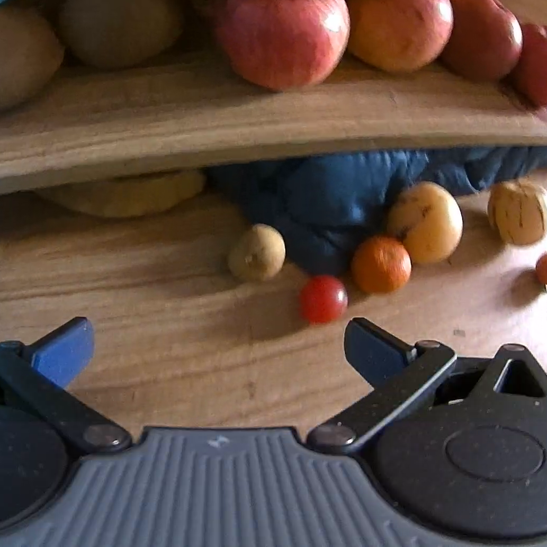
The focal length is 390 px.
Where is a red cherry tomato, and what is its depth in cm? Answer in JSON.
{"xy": [323, 299], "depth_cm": 18.4}
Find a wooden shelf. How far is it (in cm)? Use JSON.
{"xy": [215, 123], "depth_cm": 16.9}
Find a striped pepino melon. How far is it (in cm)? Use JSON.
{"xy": [521, 211], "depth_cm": 19.8}
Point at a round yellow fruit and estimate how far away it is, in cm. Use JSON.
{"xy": [424, 222], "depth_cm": 19.3}
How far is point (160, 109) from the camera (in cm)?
17.1
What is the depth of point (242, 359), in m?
0.185
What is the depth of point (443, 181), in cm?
23.3
